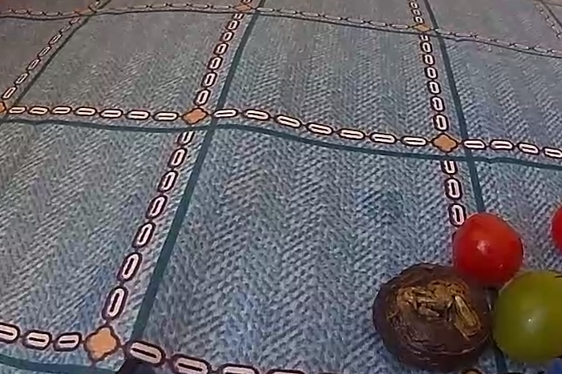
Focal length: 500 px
If I want to set a napkin beside the green tomato at (539, 309) on the side away from the dark brown fruit at (428, 313), which side of the green tomato at (539, 309) is that in the image, right or left? right
If the green tomato at (539, 309) were spun around to face directly away from the dark brown fruit at (428, 313), which side of the picture would it be facing, right or left? right
Drag the blue checked cloth at (188, 165) horizontally toward the nearest side edge of the frame. Which of its sides is at the back, right or left? right
